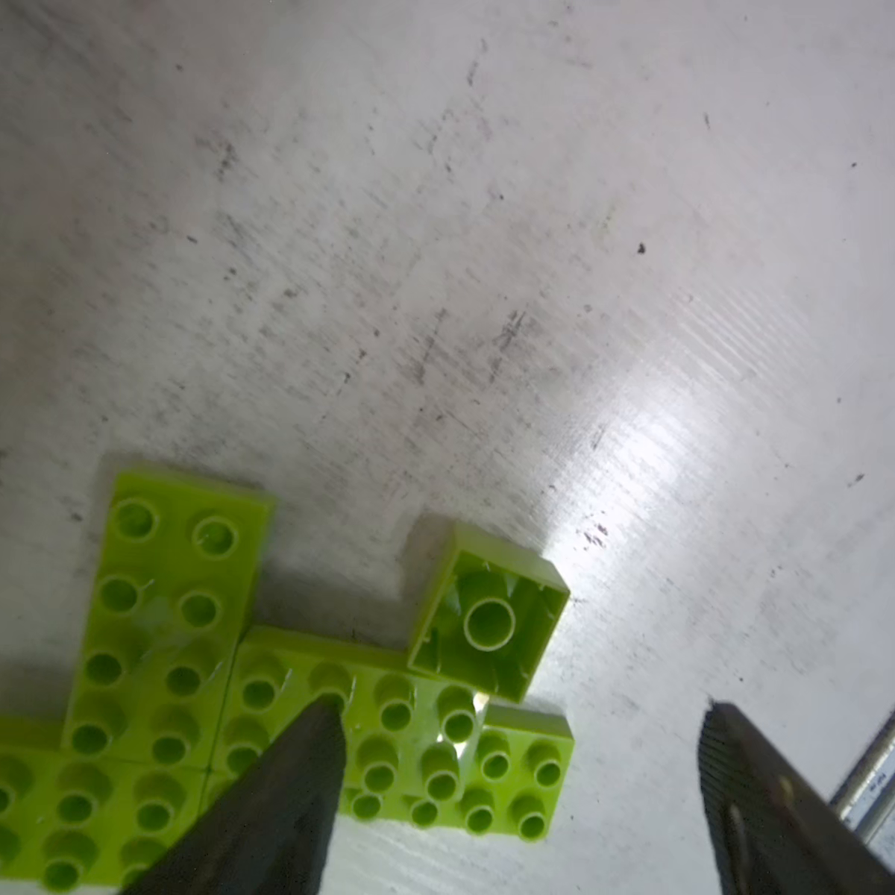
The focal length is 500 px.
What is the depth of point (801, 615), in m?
0.169
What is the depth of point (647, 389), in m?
0.147
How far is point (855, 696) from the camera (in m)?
0.179
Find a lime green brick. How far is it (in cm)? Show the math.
Pixel: (184, 535)
Opposite edges: (138, 760), (196, 479)
Size in the image = √((196 − 138)² + (760 − 479)²) = 287 px
Actual size ≈ 6.5 cm
Depth = focal length × actual size / size in the image = 500 × 6.5 / 287 = 11.3 cm
